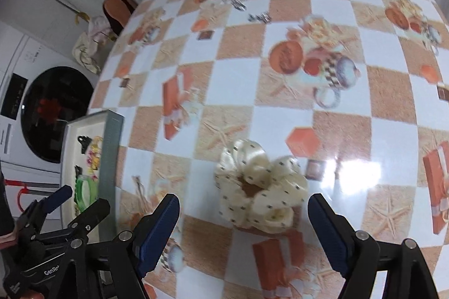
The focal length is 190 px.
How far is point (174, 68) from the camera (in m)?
0.26
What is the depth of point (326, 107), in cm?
18.3
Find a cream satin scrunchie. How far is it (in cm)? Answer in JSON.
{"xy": [267, 211], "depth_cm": 13.5}
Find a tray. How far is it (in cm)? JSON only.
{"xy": [99, 128], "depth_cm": 29.5}
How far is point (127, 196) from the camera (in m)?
0.24
